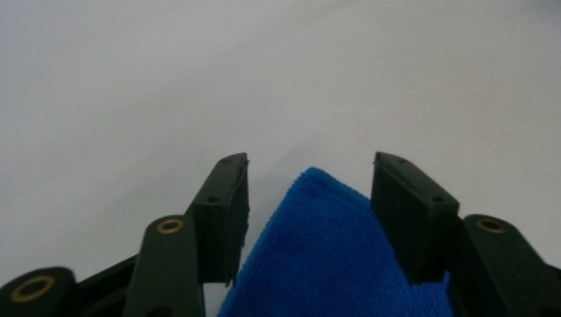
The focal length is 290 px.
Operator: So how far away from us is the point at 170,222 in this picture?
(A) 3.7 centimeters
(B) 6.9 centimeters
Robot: B
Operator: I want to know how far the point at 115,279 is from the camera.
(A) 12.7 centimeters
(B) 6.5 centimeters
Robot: B
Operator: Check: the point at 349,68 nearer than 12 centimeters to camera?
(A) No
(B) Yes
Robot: A
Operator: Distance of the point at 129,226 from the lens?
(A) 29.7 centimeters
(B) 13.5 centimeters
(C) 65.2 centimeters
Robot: B
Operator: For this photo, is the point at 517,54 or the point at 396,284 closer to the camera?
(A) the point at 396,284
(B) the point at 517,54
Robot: A
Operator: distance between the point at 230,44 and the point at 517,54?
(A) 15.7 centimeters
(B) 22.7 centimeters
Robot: B
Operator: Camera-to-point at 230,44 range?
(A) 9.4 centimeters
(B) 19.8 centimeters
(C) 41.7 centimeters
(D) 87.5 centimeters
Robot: B
